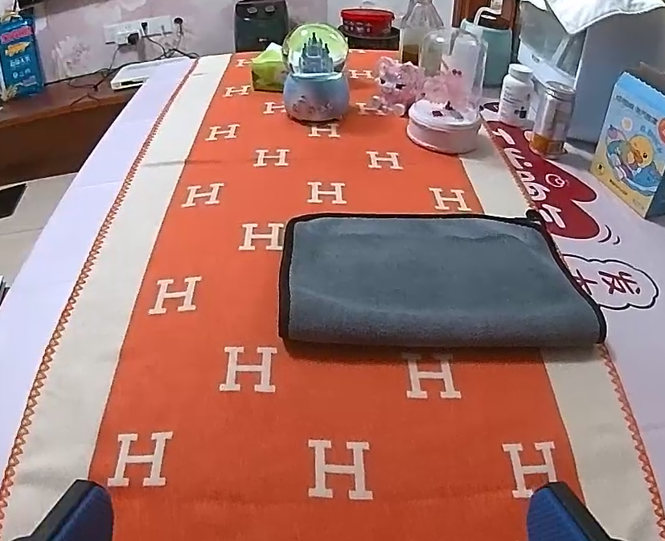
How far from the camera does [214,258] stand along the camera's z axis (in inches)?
19.80

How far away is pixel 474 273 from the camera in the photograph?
47.4 centimetres

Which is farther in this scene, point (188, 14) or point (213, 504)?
point (188, 14)

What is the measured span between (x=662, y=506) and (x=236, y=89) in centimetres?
87.9

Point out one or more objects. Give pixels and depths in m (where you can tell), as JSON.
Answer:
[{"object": "pink music box", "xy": [444, 122], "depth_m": 0.660}, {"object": "grey towel", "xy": [434, 281], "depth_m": 0.464}, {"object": "water dispenser", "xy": [591, 34]}, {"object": "snow globe", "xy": [315, 78], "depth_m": 0.702}, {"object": "orange H-patterned runner", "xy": [285, 525], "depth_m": 0.300}, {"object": "blue carton", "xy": [647, 154], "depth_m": 0.568}]

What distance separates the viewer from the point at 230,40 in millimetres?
2140

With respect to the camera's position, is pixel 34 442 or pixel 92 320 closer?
pixel 34 442

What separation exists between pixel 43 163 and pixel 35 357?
2.058 metres

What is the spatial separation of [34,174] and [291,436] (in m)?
2.311

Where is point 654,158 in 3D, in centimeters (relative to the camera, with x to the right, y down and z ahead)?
(43.2, -16.7, 55.8)

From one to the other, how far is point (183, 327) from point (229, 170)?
0.276 meters

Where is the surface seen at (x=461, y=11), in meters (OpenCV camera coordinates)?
(0.465, -0.953, 1.588)

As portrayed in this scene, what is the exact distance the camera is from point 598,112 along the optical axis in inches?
27.14

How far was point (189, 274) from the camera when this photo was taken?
1.587 feet

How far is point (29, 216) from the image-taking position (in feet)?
6.147

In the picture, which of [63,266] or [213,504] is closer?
[213,504]

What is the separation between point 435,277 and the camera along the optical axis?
469 millimetres

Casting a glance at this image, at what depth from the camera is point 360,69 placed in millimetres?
941
